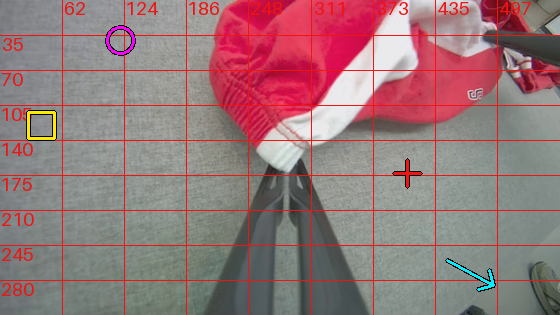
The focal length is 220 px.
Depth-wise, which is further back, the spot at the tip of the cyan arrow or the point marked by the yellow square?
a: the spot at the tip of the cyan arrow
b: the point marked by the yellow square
a
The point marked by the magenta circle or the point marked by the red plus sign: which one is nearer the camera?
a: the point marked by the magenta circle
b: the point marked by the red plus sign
a
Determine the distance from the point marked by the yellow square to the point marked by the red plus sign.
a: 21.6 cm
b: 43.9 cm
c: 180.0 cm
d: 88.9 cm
a
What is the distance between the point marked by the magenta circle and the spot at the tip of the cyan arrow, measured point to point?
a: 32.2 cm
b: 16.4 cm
a
